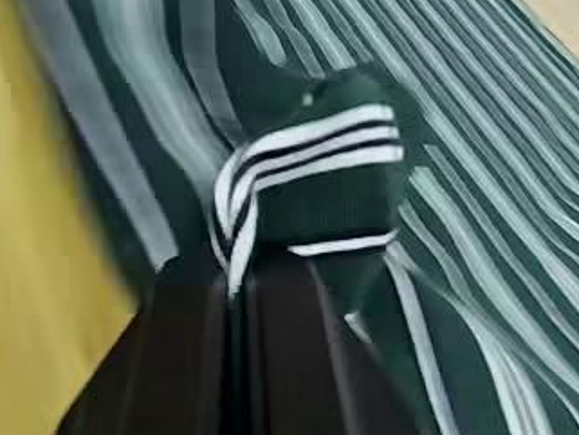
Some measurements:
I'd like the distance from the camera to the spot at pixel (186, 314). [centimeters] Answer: 7.2
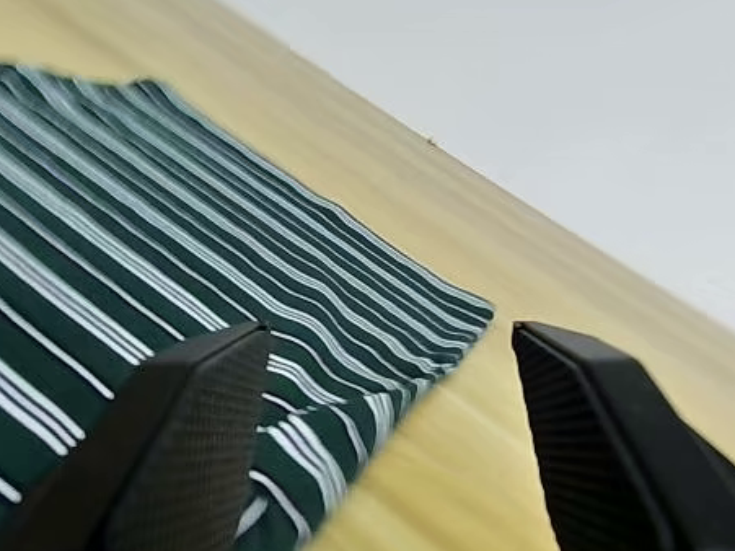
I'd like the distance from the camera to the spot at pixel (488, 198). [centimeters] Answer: 61.4
